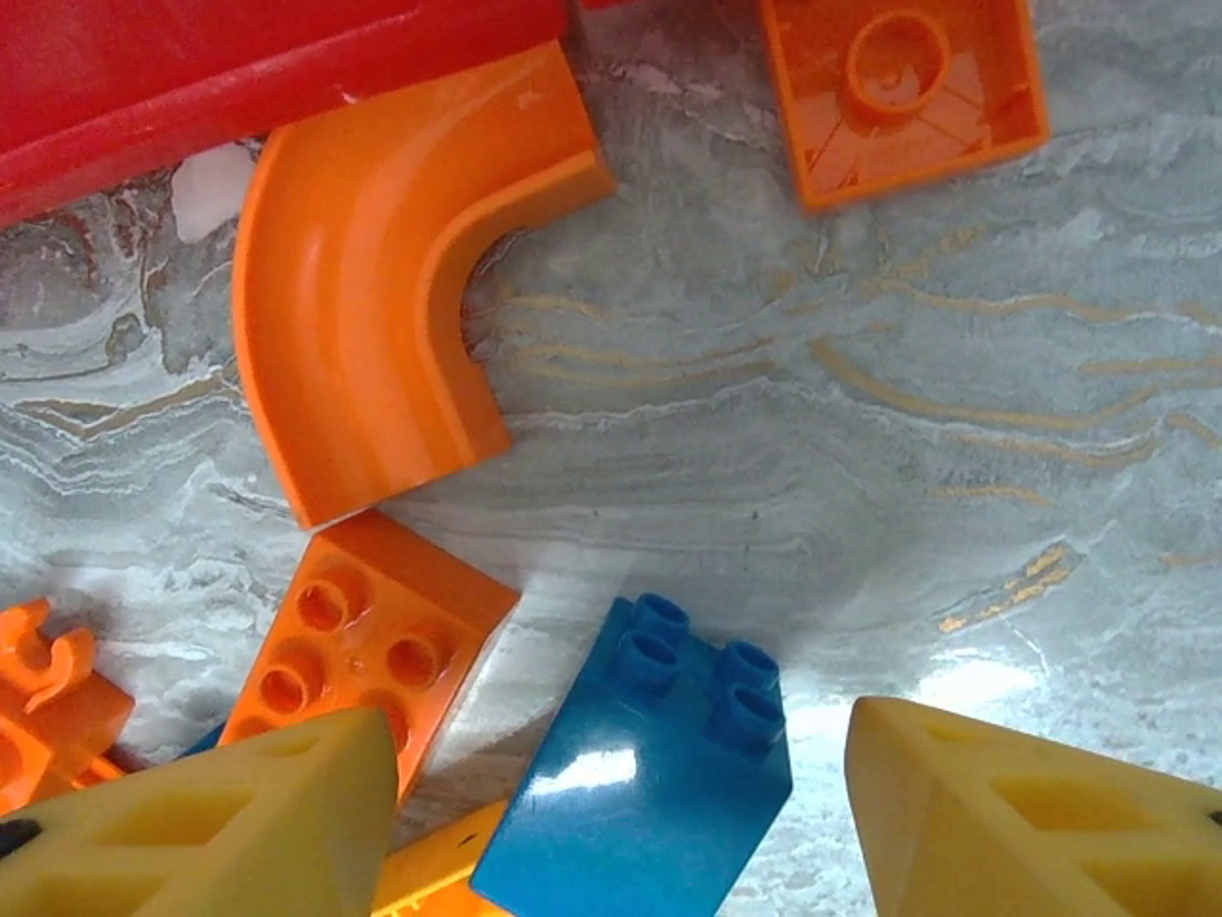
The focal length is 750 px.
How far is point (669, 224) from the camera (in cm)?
11.8
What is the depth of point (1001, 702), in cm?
12.0
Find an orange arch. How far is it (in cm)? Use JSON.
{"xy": [373, 285], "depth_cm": 11.1}
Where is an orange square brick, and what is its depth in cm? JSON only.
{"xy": [361, 650], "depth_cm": 11.6}
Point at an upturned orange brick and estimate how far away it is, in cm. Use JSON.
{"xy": [898, 86], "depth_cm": 10.4}
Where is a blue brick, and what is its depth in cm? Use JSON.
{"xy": [650, 765], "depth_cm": 9.9}
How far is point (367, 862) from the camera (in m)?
0.085
